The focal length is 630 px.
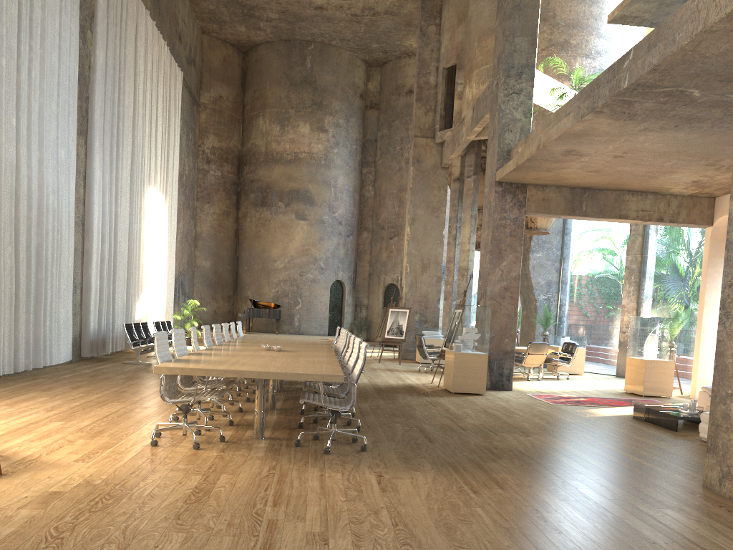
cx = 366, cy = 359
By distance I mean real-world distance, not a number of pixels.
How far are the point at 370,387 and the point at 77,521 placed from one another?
771 cm

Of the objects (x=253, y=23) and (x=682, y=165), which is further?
(x=253, y=23)

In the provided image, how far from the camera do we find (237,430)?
21.8 feet

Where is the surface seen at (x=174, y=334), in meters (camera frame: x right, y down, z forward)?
(-1.99, -0.27, 6.51)

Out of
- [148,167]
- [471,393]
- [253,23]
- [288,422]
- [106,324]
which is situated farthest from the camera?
[253,23]

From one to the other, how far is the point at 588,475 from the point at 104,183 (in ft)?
39.3

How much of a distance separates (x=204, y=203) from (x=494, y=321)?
16373mm

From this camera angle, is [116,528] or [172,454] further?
[172,454]

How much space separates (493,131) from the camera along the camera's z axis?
11802 millimetres

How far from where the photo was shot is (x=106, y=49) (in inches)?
523

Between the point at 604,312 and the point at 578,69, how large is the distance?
27067mm

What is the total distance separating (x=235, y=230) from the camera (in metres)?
26.0

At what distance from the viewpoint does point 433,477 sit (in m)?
5.11

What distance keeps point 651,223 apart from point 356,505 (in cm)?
1021

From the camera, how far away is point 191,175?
23166 millimetres

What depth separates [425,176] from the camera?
1833 cm

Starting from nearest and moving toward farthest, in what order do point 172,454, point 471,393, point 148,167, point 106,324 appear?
point 172,454, point 471,393, point 106,324, point 148,167

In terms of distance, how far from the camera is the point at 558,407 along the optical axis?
984 cm

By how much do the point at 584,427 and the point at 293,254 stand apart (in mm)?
18172

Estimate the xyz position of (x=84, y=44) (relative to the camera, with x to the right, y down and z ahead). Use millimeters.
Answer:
(-5584, -6263, 12471)

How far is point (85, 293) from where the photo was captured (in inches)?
512

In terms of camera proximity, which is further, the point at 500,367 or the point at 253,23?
the point at 253,23

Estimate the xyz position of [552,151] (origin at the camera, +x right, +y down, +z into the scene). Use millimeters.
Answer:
(2758, -3096, 9340)
